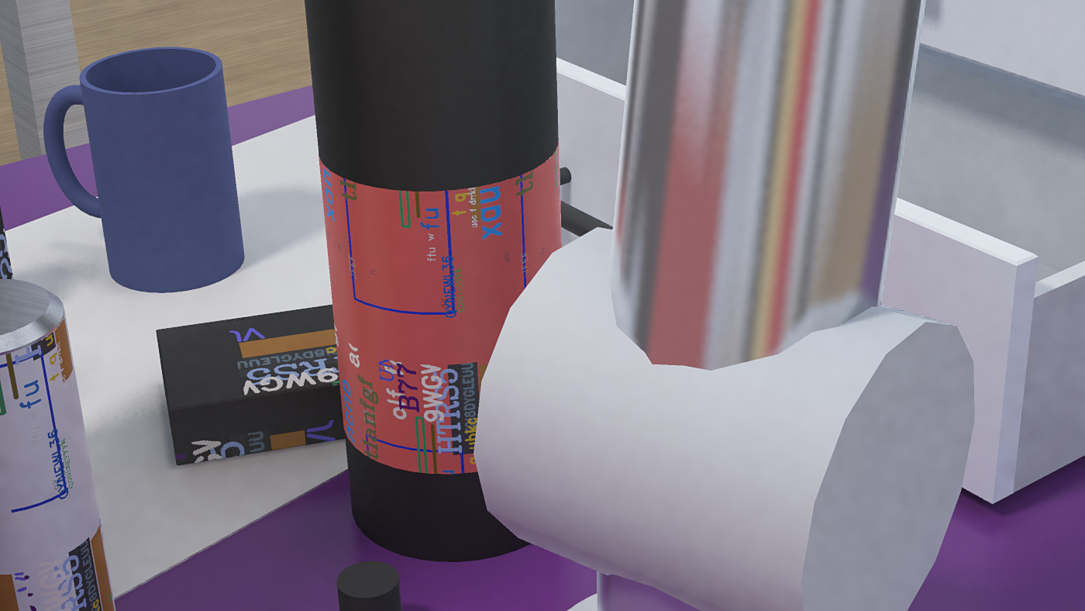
Check whether the distance from the camera to the box seen at (252, 384) exceeds 1 m.
A. Yes
B. No
B. No

Work out whether the surface at (263, 326) or the surface at (766, 538) is the more distant one.
A. the surface at (766, 538)
B. the surface at (263, 326)
B. the surface at (263, 326)

Determine whether the mug seen at (156, 167) or the surface at (442, 170) is closer to the camera.
A. the surface at (442, 170)
B. the mug seen at (156, 167)
A. the surface at (442, 170)

Answer this for the image: the surface at (98, 219) closer to the camera than the surface at (1061, 527)?
A. Yes
B. No
B. No

